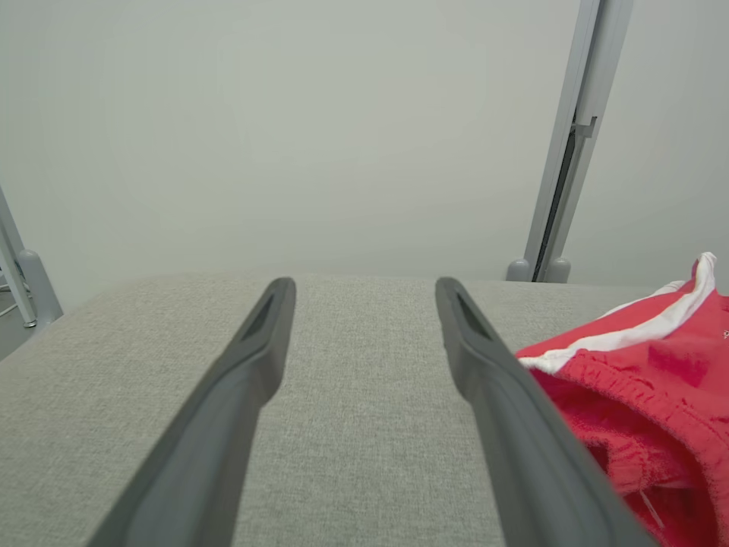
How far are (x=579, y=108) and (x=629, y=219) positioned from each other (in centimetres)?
24.1

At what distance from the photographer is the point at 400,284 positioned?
407 mm

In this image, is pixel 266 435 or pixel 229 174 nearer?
pixel 266 435

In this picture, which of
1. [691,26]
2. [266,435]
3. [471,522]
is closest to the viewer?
[471,522]

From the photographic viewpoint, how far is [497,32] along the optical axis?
22.38 inches

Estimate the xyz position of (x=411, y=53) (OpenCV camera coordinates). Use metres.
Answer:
(0.075, -0.351, 0.594)

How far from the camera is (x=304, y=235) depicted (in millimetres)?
758

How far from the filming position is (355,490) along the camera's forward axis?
0.613 ft

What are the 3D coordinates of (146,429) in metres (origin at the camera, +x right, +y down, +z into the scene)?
(-0.134, 0.096, 0.223)

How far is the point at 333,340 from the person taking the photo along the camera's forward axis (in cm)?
30.2

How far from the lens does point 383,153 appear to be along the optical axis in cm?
66.9

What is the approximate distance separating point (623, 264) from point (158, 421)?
2.774ft

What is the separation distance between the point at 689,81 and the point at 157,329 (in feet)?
2.744

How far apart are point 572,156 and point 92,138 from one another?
0.896 metres

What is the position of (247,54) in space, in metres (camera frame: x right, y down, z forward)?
(-0.192, -0.360, 0.618)

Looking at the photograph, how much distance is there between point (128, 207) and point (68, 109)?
0.196 m

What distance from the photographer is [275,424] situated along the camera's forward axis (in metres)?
0.224

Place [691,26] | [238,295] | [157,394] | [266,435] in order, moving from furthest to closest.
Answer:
1. [691,26]
2. [238,295]
3. [157,394]
4. [266,435]

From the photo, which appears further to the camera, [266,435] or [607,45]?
[607,45]

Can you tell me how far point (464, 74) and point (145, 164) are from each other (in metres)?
0.605

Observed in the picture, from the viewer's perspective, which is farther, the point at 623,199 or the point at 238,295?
the point at 623,199

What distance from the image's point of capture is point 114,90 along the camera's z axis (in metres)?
0.662

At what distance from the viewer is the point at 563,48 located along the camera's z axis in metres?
0.568
